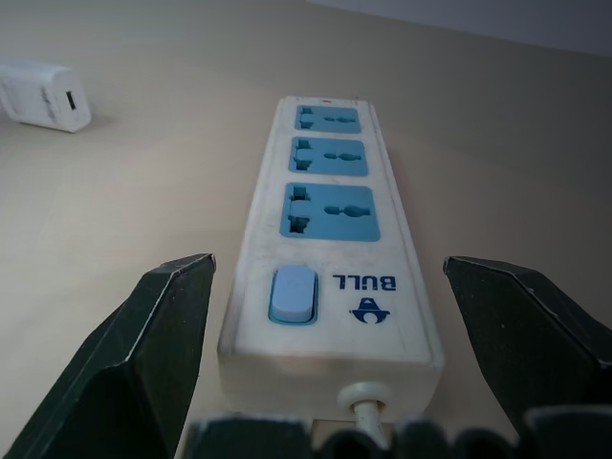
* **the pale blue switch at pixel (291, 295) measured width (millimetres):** 13
